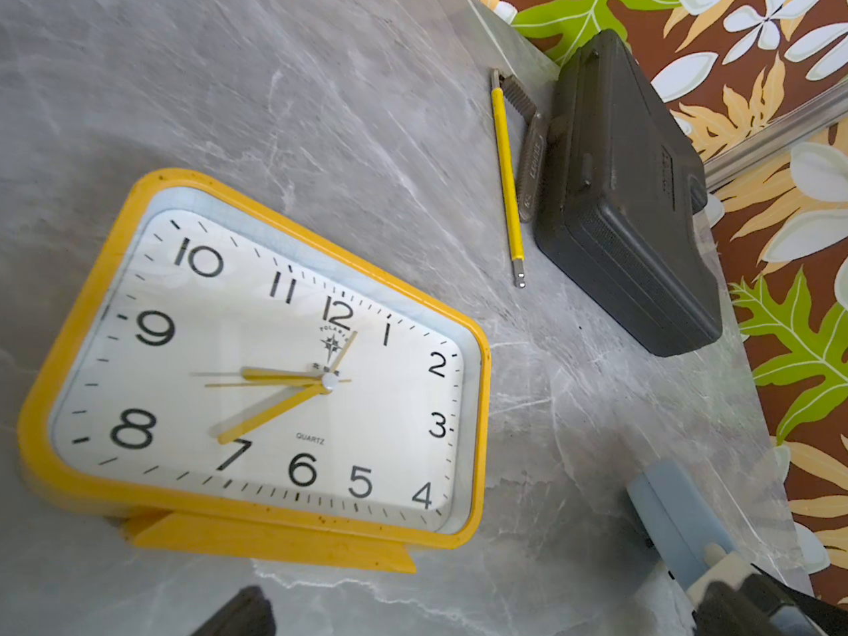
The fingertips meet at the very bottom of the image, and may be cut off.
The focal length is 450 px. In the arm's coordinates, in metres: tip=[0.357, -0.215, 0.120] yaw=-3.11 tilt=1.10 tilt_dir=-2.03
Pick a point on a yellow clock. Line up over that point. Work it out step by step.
Yellow clock: at (257, 406)
Where the gripper would land: (286, 601)
Offset right in the picture ≈ -0.032 m
Offset up in the picture ≈ 0.055 m
Picture right, in the arm's axes = (cos(yaw), sin(yaw)) = (cos(-3.11), sin(-3.11)) = (-1.000, -0.032)
Picture up, in the arm's axes = (-sin(yaw), cos(yaw)) = (0.032, -1.000)
Move = offset right × picture right + offset up × picture up = -0.032 × (-1.000, -0.032) + 0.055 × (0.032, -1.000) = (0.034, -0.054) m
Goal = tip + move = (0.357, -0.215) + (0.034, -0.054) = (0.391, -0.269) m
Distance to move = √(0.034² + (-0.054)²) = 0.064 m
Lined up before moving (within 0.02 m)? 0.064 ≥ 0.02, so no
